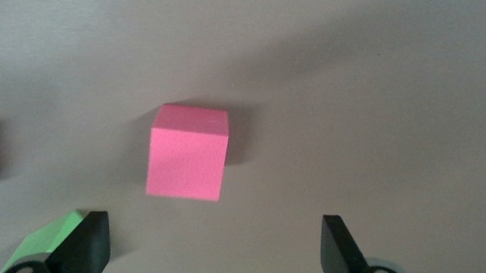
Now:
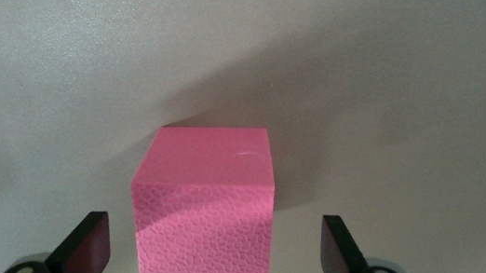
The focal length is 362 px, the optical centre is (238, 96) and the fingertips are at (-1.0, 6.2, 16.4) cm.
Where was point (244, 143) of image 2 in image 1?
[213, 116]
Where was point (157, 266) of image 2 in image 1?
[160, 177]
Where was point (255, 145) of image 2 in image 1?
[219, 118]
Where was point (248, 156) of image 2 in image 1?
[215, 123]
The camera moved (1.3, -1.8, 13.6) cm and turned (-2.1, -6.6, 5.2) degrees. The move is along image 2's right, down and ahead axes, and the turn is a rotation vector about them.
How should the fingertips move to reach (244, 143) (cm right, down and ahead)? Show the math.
Same point in image 1: (213, 116)
Lens distortion: small
Corrected for the turn = (213, 116) rotated by (2.1, 6.6, -5.2) degrees = (256, 103)
Parallax in y = 103 - 143 = -40 px
Pixels from centre = 103 - 96 = 7 px
Depth = (focal length * move down - pixels from centre * move ahead) / parallax = (362 * (-1.8) - 7 * 13.6) / (-40) = (-651.6 - 95.2) / (-40) = -746.8 / (-40) = 18.7 cm
Right of the camera = (x - centre x) * depth / focal length = (244 - 238) * 18.7 / 362 = 0.3 cm
Down from the camera = (y - centre y) * depth / focal length = (143 - 96) * 18.7 / 362 = 2.4 cm
From the fingertips = (right, down, depth) - fingertips = (0.3, 2.4, 18.7) - (-1.0, 6.2, 16.4) = (1.3, -3.8, 2.3) cm
Is that point where the fingertips would close? no
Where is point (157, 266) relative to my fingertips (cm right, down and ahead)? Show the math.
Same point in image 1: (160, 177)
Lens distortion: small
Corrected for the turn = (160, 177) rotated by (2.1, 6.6, -5.2) degrees = (210, 167)
Parallax in y = 167 - 266 = -99 px
Pixels from centre = 167 - 96 = 71 px
Depth = (focal length * move down - pixels from centre * move ahead) / parallax = (362 * (-1.8) - 71 * 13.6) / (-99) = (-651.6 - 965.6) / (-99) = -1617.2 / (-99) = 16.3 cm
Right of the camera = (x - centre x) * depth / focal length = (157 - 238) * 16.3 / 362 = -3.6 cm
Down from the camera = (y - centre y) * depth / focal length = (266 - 96) * 16.3 / 362 = 7.7 cm
From the fingertips = (right, down, depth) - fingertips = (-3.6, 7.7, 16.3) - (-1.0, 6.2, 16.4) = (-2.6, 1.5, -0.1) cm
Is that point where the fingertips would close? maybe
